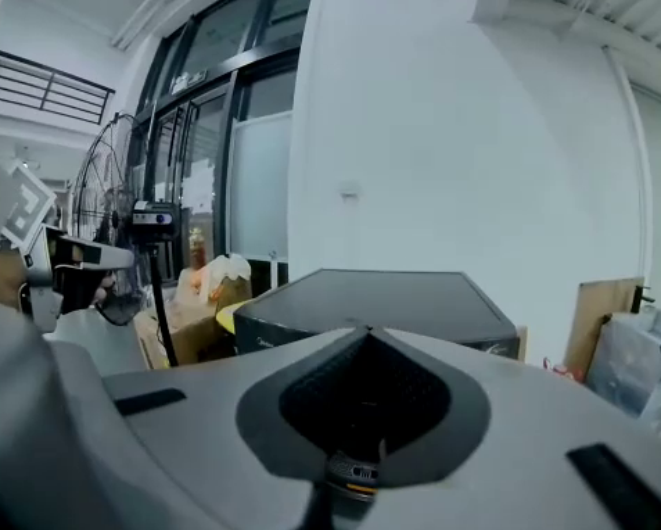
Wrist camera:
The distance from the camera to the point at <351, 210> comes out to 106 cm.
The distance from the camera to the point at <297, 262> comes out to 122 cm.
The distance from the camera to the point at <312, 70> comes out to 96 cm.
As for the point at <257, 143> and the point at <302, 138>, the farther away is the point at <257, 143>.
